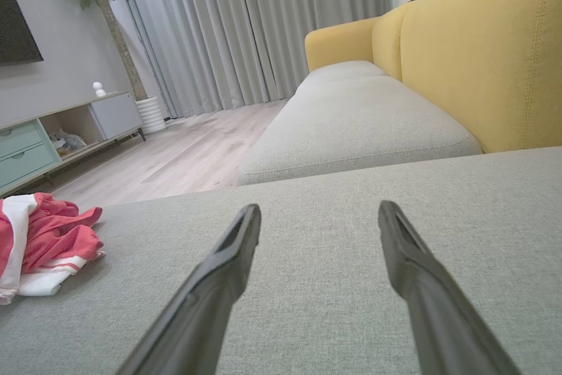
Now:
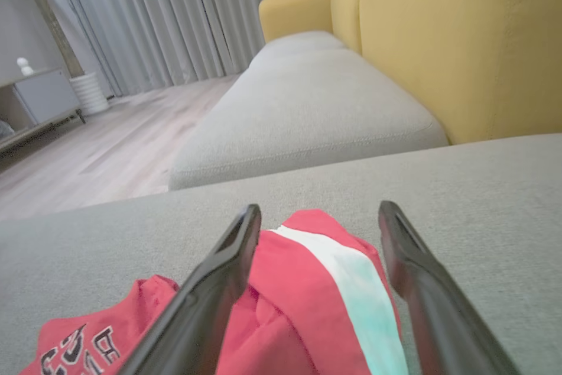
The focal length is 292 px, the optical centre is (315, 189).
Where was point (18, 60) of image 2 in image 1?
[94, 84]
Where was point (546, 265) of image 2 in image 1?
[555, 227]
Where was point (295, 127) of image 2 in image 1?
[344, 139]
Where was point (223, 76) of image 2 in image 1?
[267, 101]
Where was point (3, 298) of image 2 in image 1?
[133, 245]
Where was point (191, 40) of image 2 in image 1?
[241, 69]
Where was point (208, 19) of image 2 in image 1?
[258, 50]
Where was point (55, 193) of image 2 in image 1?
[121, 198]
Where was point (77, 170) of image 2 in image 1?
[139, 180]
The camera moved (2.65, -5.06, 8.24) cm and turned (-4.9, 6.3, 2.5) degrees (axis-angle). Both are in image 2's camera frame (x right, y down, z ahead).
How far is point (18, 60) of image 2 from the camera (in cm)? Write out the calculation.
Match in image 1: (94, 84)
Lens distortion: too large to triangulate
Estimated depth ≈ 223.3 cm
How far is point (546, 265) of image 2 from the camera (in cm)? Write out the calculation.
Match in image 1: (555, 227)
Lens distortion: small
Without the rotation = (555, 227) rotated by (4.9, -6.3, -2.5) degrees = (505, 191)
Parallax in y = 191 - 265 = -74 px
Pixels from centre = 191 - 189 = 2 px
Depth = (focal length * move down - pixels from centre * move ahead) / parallax = (292 * (-5.06) - 2 * 8.24) / (-74) = (-1477.52 - 16.48) / (-74) = -1494 / (-74) = 20.2 cm
